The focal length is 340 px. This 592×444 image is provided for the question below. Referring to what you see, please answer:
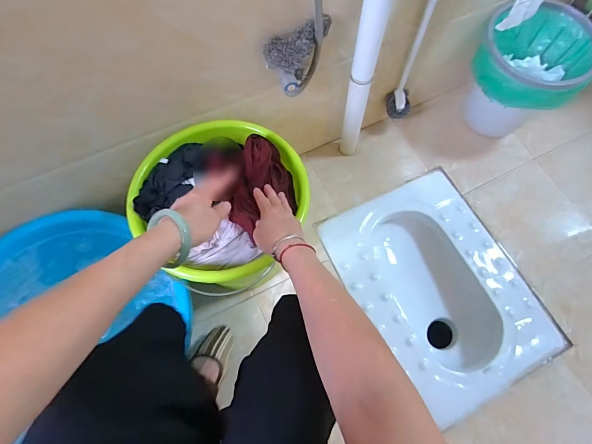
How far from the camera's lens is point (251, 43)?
61.1cm

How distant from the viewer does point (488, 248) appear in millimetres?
871

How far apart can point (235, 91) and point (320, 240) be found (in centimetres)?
42.0

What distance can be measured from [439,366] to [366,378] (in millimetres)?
616

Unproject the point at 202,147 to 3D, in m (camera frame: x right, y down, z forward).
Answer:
(-0.172, -0.137, 0.634)

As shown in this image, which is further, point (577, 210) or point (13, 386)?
point (577, 210)

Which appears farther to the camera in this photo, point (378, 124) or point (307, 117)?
point (378, 124)

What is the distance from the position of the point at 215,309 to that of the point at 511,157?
0.937 meters

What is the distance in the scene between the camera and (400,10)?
706 mm

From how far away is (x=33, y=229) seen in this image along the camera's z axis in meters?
0.757

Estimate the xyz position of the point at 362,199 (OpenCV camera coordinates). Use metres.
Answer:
(0.187, -0.062, 0.943)

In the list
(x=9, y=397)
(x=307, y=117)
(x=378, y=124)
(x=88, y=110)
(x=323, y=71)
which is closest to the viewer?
(x=9, y=397)

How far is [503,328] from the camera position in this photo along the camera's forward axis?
807mm

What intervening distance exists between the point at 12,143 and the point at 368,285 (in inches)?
30.58

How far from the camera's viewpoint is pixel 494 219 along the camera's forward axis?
899mm

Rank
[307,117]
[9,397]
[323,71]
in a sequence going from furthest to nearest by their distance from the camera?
[307,117] > [323,71] > [9,397]

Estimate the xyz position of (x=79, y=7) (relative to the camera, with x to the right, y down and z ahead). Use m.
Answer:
(-0.287, -0.284, 0.462)

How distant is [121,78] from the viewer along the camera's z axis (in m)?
0.568

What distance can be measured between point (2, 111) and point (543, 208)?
1.185m

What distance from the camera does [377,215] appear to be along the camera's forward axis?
0.927 m

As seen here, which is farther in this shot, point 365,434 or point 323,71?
point 323,71

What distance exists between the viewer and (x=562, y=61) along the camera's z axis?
838mm

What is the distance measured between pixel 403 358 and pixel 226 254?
52.0 cm
